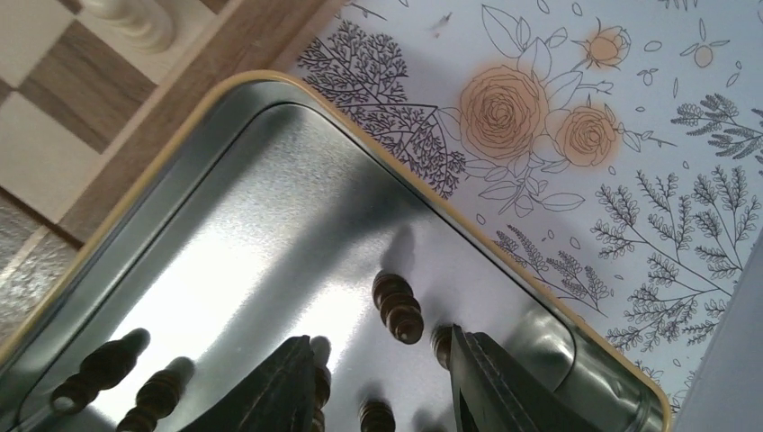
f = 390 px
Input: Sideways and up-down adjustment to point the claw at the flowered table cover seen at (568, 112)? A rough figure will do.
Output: I'd say 0.08 metres right and 0.04 metres up.
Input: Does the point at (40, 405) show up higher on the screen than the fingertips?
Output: No.
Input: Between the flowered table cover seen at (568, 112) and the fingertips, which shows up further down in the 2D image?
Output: The fingertips are further down in the 2D image.
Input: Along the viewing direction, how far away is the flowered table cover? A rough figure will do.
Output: Estimated at 0.17 metres.
